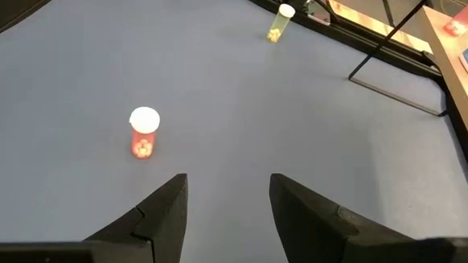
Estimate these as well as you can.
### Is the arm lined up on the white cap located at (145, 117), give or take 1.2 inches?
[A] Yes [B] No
B

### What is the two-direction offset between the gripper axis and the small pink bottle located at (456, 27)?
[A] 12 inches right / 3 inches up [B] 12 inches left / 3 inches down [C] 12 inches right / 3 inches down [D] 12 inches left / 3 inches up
A

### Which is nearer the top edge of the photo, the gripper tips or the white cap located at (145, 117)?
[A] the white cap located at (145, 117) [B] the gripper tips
A

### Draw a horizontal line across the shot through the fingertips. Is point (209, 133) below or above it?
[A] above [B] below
A

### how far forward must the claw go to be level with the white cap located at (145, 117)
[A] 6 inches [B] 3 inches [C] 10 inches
A

